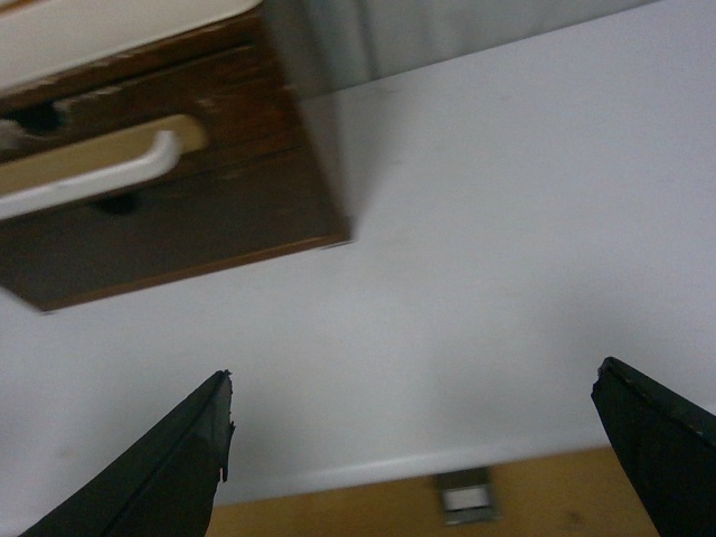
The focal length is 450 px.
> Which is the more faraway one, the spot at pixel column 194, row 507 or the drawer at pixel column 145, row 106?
the drawer at pixel column 145, row 106
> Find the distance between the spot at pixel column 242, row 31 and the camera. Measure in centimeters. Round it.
25 cm
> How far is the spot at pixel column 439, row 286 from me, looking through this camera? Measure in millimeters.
357 mm
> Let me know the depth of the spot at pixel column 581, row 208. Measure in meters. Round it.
0.37 m
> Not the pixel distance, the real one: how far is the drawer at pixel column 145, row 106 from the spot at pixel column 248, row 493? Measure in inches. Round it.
10 in
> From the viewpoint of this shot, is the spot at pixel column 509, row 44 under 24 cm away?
no
